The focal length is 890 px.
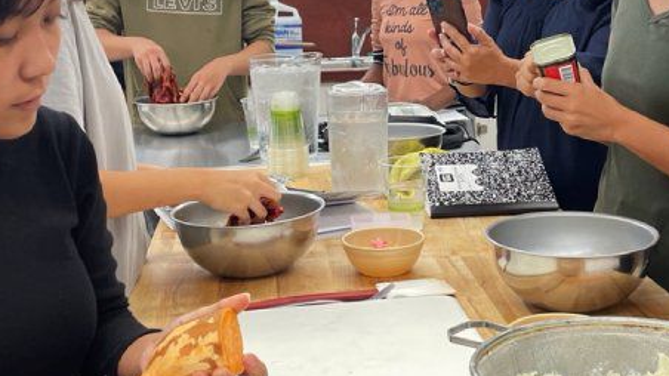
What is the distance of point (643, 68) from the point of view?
5.62ft

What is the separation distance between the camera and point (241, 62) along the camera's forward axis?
337cm

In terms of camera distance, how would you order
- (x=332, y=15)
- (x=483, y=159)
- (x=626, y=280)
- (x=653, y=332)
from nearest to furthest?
(x=653, y=332) → (x=626, y=280) → (x=483, y=159) → (x=332, y=15)

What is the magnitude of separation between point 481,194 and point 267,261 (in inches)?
22.6

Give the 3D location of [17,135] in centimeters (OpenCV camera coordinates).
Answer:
(-39, -7, 114)

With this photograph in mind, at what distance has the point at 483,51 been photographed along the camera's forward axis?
2227 millimetres

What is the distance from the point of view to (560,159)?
225 cm

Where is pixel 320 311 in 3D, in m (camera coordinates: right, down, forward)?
(-0.02, 0.20, 1.47)

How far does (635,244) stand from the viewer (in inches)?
58.7

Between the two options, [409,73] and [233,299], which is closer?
[233,299]

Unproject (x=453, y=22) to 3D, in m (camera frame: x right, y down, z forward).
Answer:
(0.31, -0.43, 2.29)

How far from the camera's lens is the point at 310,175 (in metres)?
2.38

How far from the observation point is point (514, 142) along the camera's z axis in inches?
97.6

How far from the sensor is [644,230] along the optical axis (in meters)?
1.49

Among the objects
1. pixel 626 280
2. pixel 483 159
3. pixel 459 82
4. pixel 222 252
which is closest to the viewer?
pixel 626 280

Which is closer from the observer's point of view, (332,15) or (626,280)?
(626,280)

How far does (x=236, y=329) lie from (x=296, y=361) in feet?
0.91

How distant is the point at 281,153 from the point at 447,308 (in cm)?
99

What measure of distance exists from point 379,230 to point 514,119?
908mm

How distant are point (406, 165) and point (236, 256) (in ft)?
2.22

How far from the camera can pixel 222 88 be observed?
3.65 metres

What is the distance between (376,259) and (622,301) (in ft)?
1.46
